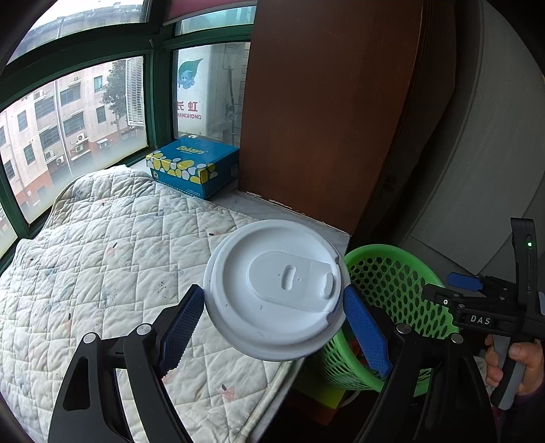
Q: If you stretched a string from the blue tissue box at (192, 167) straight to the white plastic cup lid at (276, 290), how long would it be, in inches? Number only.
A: 15.7
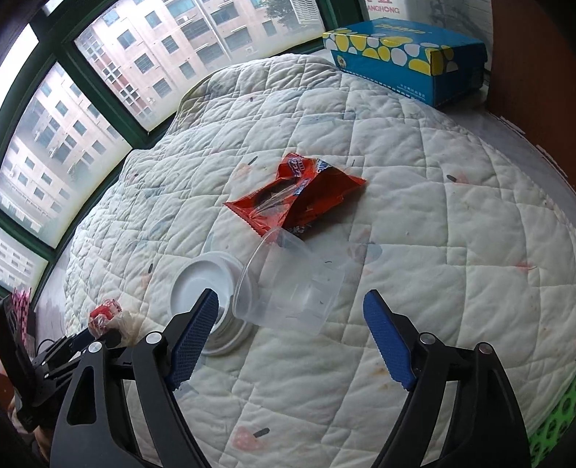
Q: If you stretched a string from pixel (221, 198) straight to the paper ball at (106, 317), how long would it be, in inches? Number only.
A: 7.6
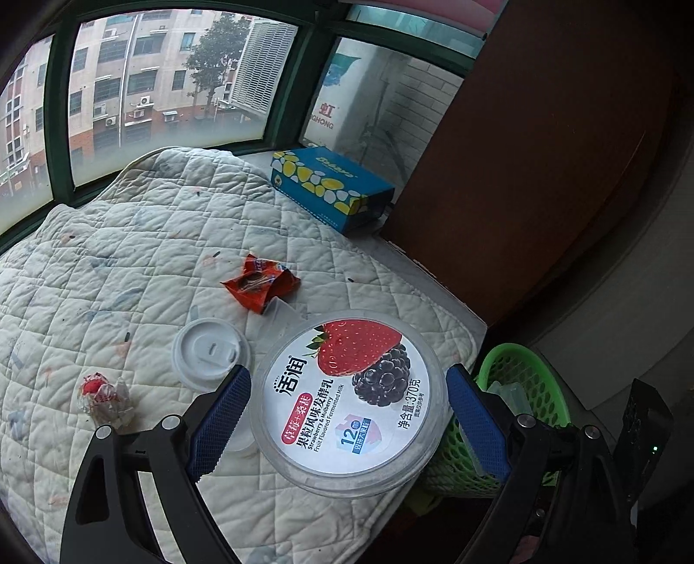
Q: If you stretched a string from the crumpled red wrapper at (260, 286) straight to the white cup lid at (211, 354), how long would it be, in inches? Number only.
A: 4.2
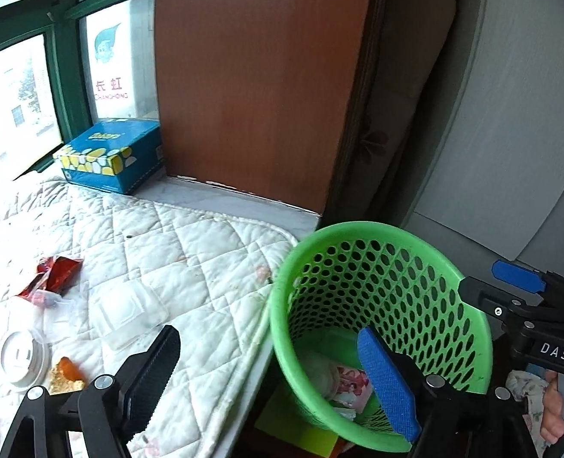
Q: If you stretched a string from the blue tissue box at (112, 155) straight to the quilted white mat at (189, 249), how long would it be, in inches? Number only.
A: 8.7
